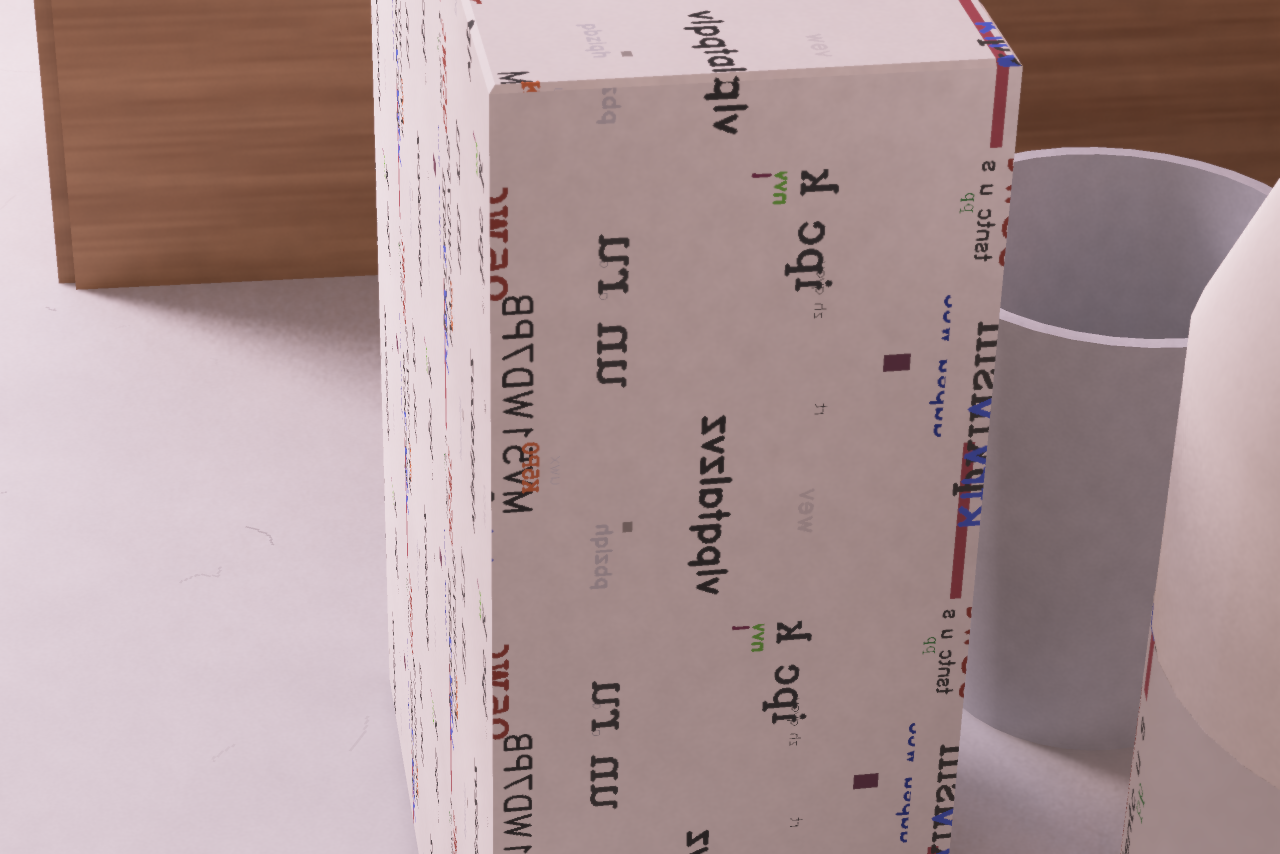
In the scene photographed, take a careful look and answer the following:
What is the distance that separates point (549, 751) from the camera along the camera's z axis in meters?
0.395

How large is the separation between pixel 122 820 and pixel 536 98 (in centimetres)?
23.9

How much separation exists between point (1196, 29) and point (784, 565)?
366mm

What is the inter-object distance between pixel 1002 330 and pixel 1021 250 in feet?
0.204

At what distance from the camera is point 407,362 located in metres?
0.486

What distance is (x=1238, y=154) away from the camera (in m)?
0.736

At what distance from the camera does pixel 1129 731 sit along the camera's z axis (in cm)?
56.5

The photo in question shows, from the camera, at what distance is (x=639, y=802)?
0.402 meters

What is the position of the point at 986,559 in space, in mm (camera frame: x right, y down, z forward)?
(62, 24, 550)

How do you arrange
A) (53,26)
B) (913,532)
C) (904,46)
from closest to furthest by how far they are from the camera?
(904,46)
(913,532)
(53,26)

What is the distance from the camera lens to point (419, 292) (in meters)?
0.454

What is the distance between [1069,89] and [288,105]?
0.183 m

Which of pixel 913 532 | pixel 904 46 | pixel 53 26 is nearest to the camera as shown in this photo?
pixel 904 46

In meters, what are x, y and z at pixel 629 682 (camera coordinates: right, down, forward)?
(-0.001, 0.033, 0.391)

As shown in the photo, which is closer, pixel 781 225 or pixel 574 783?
pixel 781 225

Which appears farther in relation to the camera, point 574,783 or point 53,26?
point 53,26

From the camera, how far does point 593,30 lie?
0.359m

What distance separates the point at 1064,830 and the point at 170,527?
0.196 m

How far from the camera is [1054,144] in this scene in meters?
0.727

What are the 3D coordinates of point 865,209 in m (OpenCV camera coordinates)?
(0.027, -0.026, 0.361)

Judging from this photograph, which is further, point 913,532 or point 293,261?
point 293,261

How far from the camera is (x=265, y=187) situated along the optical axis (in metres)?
0.704

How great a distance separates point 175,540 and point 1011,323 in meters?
0.194
